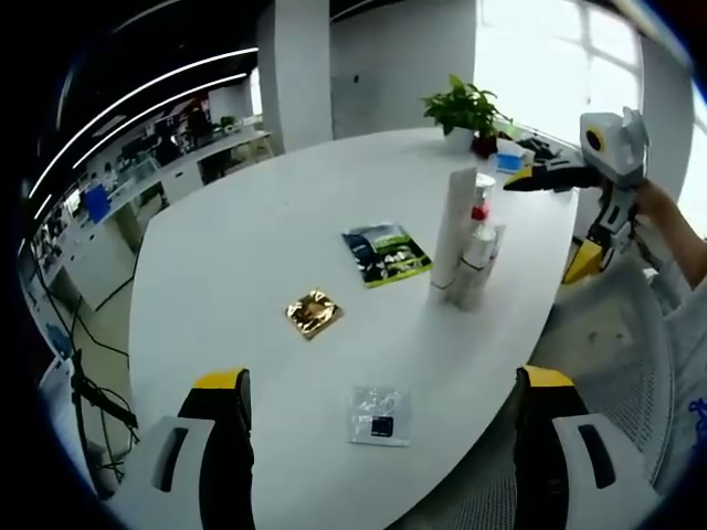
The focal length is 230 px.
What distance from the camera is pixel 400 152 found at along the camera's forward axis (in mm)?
884

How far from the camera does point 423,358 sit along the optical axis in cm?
26.2

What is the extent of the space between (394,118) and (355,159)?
2.30m

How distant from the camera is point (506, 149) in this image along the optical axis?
74.8cm

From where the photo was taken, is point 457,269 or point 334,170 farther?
point 334,170

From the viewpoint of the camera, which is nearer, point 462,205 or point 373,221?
point 462,205

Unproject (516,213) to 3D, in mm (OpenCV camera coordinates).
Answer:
(365, -153, 522)

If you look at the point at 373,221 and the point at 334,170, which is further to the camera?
the point at 334,170

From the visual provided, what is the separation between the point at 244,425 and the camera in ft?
0.21

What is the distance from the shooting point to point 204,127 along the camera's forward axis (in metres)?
2.33

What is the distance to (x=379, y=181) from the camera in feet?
2.10

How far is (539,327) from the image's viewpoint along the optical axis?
0.28 meters

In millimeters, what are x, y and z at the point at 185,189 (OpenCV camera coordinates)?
(-1722, -743, 1478)

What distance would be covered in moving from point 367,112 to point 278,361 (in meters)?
3.30

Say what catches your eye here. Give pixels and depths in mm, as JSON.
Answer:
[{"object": "potted green plant", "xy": [468, 108], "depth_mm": 794}, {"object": "green printed leaflet", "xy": [386, 253], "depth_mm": 395}]

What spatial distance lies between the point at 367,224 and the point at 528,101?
229.7cm

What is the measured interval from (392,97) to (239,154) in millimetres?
2142

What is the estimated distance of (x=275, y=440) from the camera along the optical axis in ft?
0.61
